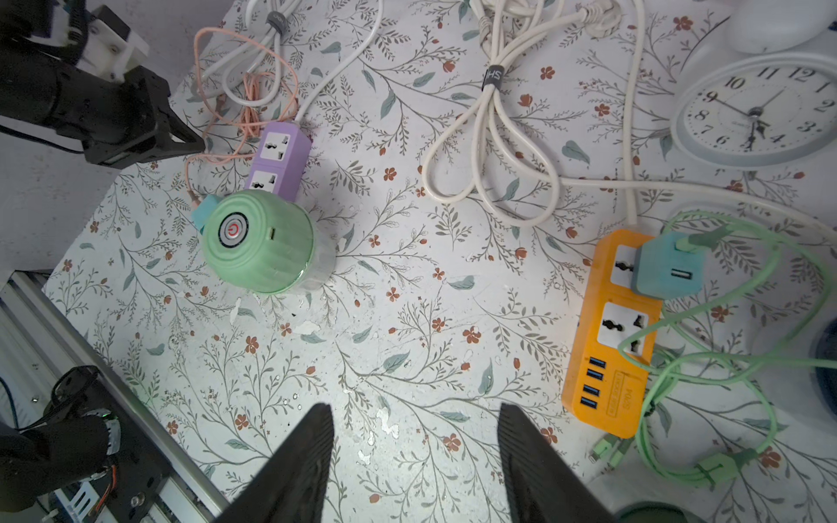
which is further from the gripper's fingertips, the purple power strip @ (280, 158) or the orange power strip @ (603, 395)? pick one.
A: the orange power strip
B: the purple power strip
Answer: B: the purple power strip
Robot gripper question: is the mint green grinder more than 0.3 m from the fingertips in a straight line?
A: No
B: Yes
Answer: A: No
